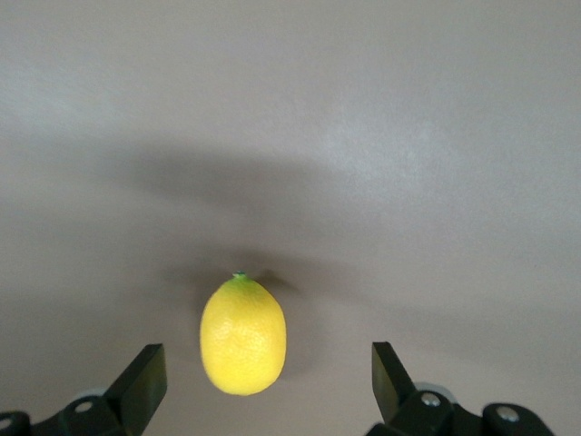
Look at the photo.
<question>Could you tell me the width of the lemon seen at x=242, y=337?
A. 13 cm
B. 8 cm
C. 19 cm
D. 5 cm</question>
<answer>D</answer>
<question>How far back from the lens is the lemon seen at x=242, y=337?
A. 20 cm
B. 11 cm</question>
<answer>A</answer>
